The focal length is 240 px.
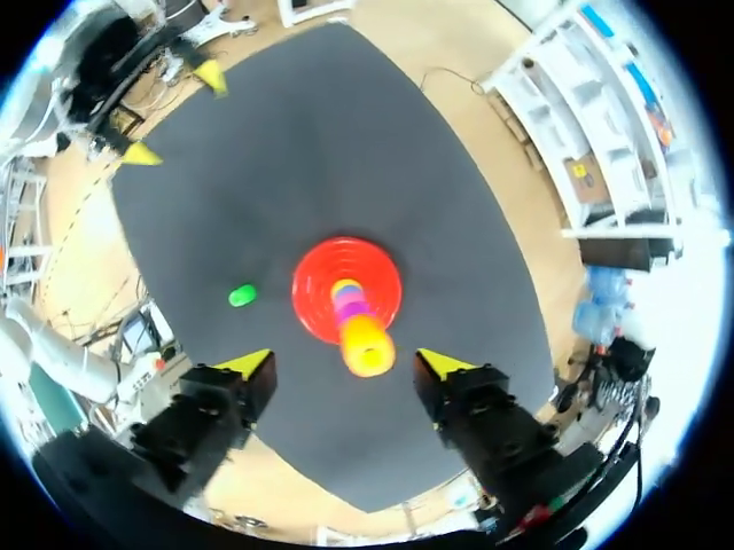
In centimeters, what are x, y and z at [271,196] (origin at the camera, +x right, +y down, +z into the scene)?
(-13.3, -11.6, 36.8)

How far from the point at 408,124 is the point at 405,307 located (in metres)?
0.327

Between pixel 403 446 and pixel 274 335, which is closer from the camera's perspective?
pixel 274 335

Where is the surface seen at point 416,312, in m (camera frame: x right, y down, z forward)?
(0.110, 0.077, 0.404)

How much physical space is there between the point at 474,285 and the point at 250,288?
0.390 meters

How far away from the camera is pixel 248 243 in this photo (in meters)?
0.372

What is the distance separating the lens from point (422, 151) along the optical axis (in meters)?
0.379

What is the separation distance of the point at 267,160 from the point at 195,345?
36.7 centimetres

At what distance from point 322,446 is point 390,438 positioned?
0.147 m

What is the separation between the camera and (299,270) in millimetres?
364

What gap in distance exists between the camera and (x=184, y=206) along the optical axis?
1.168 feet

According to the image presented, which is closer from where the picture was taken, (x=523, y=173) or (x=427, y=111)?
(x=427, y=111)

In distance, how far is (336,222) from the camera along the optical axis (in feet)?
1.249

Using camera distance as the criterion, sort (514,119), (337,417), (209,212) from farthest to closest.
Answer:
(514,119) → (337,417) → (209,212)

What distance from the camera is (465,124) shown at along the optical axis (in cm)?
107.3

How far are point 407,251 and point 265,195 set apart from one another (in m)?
0.252

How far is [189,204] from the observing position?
1.170 feet

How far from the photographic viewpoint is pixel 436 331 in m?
0.410

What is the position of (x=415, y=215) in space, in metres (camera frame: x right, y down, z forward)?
(0.104, -0.086, 0.389)

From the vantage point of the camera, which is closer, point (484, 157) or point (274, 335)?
point (274, 335)

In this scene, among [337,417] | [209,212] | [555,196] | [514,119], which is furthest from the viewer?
[555,196]

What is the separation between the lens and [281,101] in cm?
35.1

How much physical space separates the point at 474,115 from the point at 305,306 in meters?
1.402
